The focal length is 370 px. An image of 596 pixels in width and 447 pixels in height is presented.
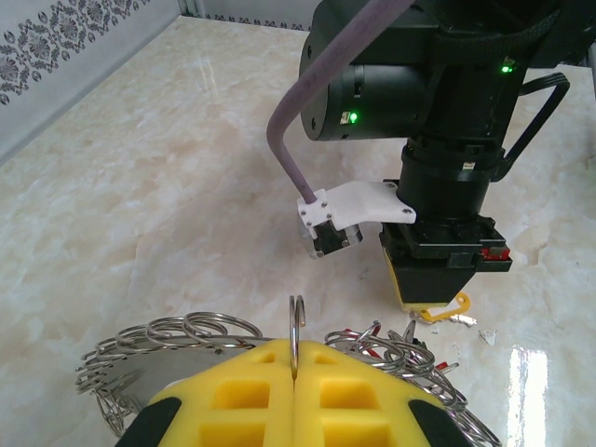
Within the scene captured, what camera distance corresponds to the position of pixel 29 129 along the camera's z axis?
1.757ft

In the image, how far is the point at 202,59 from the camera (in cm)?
61.0

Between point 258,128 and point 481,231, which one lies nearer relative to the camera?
point 481,231

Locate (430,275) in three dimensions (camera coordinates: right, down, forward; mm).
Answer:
(97, 34, 254)

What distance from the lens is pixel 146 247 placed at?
0.384 metres

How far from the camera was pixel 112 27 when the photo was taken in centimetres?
62.5

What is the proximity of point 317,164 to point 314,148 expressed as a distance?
0.028m

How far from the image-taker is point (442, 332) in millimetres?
308

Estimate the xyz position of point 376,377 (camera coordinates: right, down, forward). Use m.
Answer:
(0.017, 0.030, 0.071)

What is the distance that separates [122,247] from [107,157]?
15.5 centimetres

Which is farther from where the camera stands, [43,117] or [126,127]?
[43,117]

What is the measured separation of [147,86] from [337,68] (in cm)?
52.7

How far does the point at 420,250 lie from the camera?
22.1 cm

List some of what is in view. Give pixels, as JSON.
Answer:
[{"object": "pale tan-orange tagged key", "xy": [446, 308]}, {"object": "keyring", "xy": [212, 329]}]

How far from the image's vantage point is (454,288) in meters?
0.264

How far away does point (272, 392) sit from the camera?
0.067 metres

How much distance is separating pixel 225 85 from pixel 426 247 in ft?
1.465
